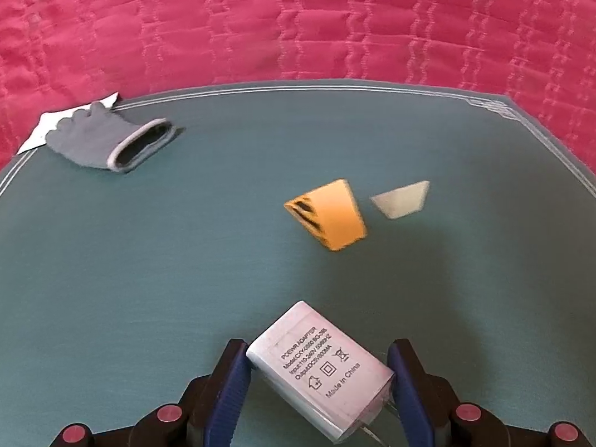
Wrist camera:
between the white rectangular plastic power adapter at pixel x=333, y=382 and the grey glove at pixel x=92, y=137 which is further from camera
The grey glove, I'd say.
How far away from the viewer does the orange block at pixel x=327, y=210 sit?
About 21.9 cm from the camera.
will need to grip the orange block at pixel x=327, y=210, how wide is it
3.8 cm
